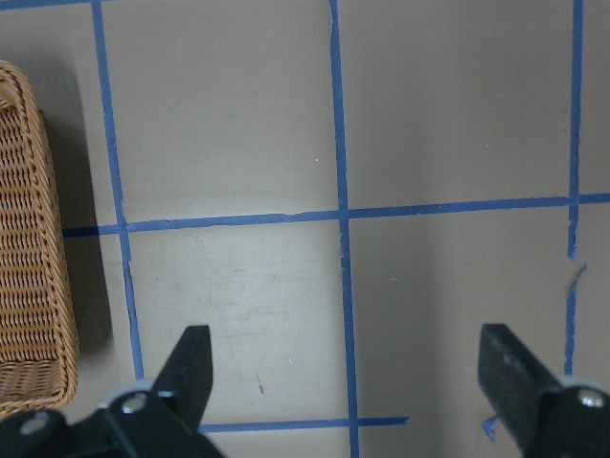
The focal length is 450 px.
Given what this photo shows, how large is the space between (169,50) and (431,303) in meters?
0.385

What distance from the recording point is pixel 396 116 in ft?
1.514

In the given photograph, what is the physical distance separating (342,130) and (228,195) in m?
0.139

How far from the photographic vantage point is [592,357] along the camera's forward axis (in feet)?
1.602

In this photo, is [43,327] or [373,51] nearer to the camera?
[373,51]

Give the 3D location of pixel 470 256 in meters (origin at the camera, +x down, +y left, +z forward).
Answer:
(0.029, -0.178, 0.479)

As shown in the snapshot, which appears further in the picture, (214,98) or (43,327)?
(43,327)

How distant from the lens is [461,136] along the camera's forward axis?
1.512 ft

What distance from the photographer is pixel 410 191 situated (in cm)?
47.2

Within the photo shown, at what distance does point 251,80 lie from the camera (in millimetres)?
463

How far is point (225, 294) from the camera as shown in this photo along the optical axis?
49.9cm

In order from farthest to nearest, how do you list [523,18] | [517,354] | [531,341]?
[531,341], [523,18], [517,354]

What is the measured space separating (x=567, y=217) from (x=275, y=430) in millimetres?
400

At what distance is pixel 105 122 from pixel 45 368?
27.8 centimetres

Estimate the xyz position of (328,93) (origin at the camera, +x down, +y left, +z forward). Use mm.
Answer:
(-140, -25, 461)

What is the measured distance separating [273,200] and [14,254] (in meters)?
0.286

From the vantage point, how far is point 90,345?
51.5 cm

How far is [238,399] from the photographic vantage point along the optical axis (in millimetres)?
516

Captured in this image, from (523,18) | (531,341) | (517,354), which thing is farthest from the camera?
(531,341)

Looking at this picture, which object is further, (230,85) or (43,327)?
(43,327)

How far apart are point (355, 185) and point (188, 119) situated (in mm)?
189

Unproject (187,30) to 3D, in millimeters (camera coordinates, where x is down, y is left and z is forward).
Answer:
(-203, 120, 459)

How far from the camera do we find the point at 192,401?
122 mm
